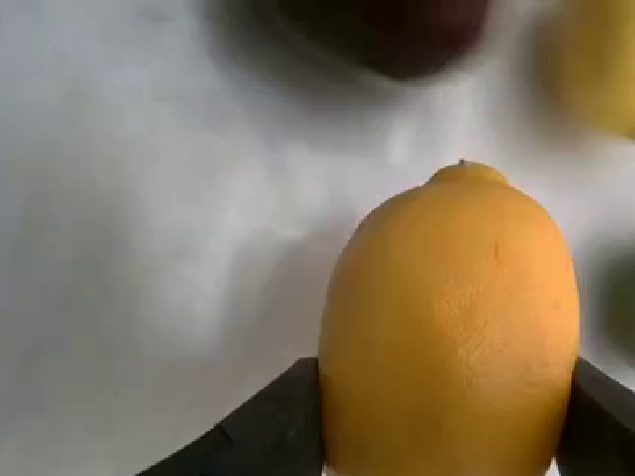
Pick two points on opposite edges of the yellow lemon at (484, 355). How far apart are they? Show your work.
Physical span ≈ 4.5 cm
Edges: (319, 355), (577, 355)
Span in the image = 577 − 319 = 258 px
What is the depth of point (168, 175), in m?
0.153
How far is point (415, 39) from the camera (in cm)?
13.3
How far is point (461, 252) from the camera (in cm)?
8.5
